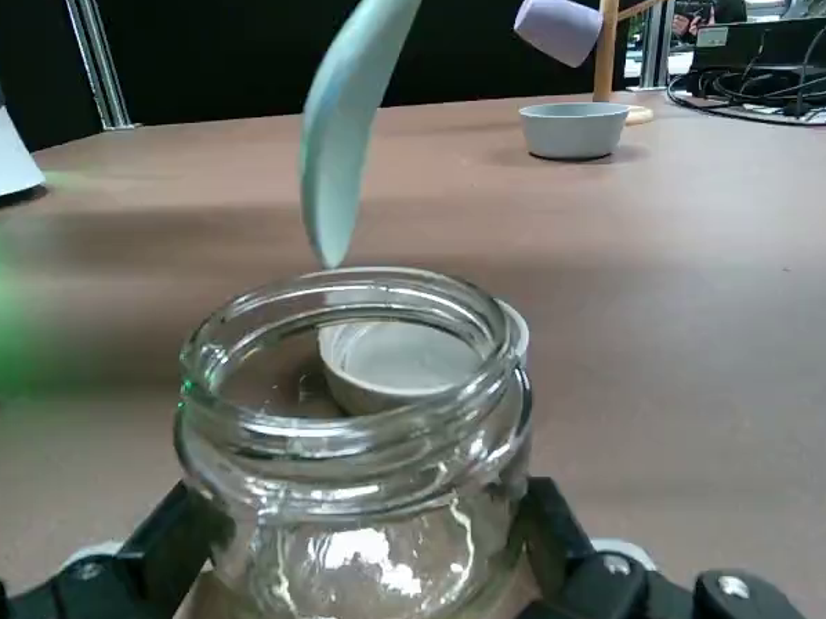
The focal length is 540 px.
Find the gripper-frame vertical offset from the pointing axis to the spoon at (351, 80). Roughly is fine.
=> Up: 12 centimeters.
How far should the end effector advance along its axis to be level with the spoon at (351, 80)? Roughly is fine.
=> Approx. 4 centimeters.
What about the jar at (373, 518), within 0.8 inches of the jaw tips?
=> no
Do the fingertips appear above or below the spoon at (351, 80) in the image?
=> Below.
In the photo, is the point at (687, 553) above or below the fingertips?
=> Below.
